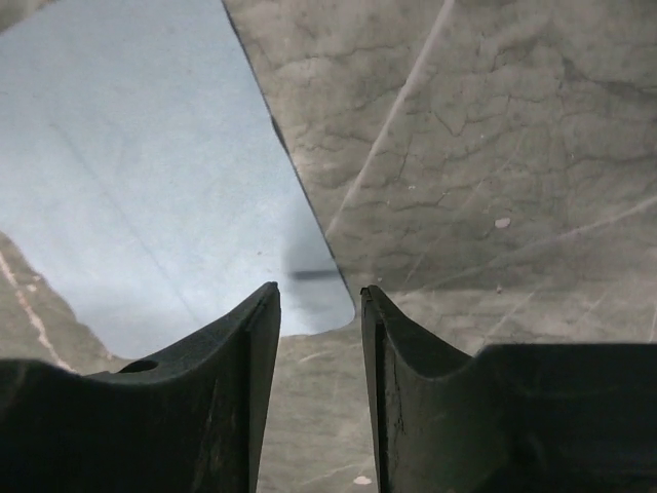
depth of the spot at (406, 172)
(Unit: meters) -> 0.128 m
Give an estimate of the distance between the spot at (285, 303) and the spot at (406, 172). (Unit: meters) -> 0.075 m
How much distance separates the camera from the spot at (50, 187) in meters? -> 0.155 m
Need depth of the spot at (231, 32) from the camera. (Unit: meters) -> 0.114 m
